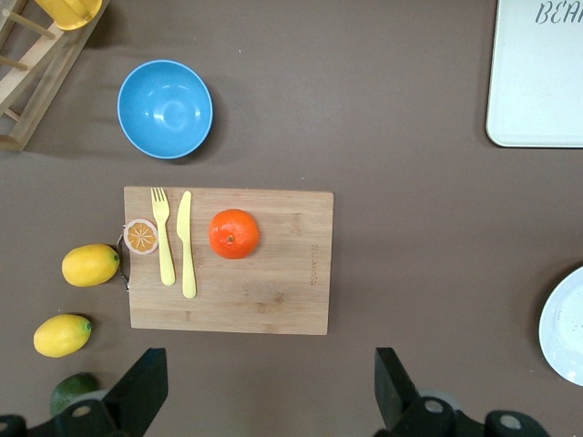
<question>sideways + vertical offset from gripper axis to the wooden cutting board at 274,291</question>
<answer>2.3 centimeters left and 8.8 centimeters down</answer>
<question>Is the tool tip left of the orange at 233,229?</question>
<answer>no</answer>
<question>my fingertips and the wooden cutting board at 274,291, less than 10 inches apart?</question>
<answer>no</answer>
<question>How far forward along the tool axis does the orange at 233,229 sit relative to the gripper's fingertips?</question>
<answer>approximately 34.5 centimeters</answer>
